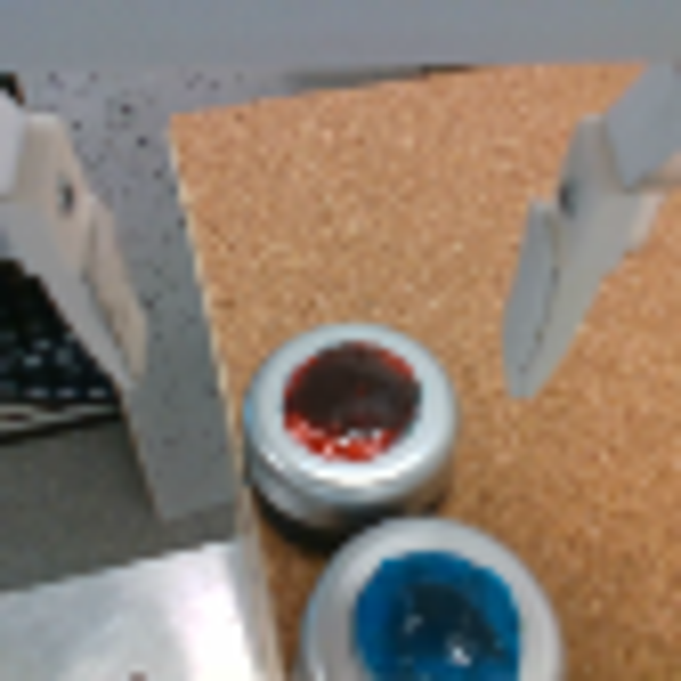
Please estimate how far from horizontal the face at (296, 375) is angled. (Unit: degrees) 17°
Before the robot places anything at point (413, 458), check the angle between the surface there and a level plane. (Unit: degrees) 32°
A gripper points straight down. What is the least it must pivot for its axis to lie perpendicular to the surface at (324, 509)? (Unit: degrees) 76°
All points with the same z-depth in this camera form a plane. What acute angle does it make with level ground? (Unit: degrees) 38°
